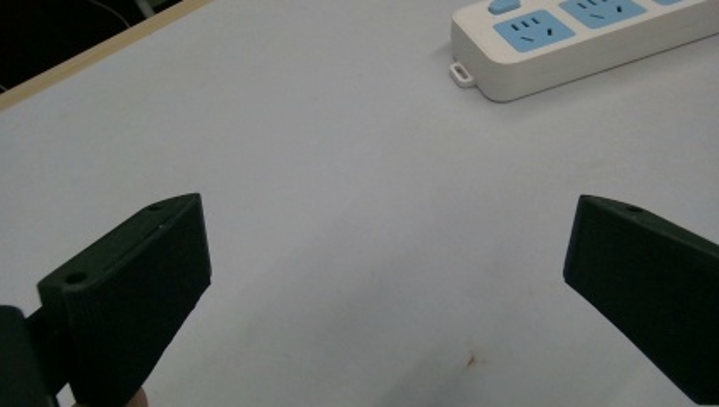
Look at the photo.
Input: Which is at a greater distance from the camera, the point at [587, 97] or the point at [577, 172]? Use a full sentence.
Output: Between the point at [577, 172] and the point at [587, 97], the one that lies farther from the camera is the point at [587, 97].
Input: depth check: the point at [718, 239] vs the point at [548, 112], which is farther
Use a full sentence.
Output: Comparing the point at [718, 239] with the point at [548, 112], the object at greater depth is the point at [548, 112].
Input: What's the depth to the point at [541, 329] (millimetres)? Use a full sentence.
Output: From the viewpoint of this photo, the point at [541, 329] is 146 mm away.
Input: Which is at a greater distance from the camera, the point at [270, 73] or the point at [582, 156]? Use a full sentence.
Output: Depth comparison of the point at [270, 73] and the point at [582, 156]: the farther is the point at [270, 73].
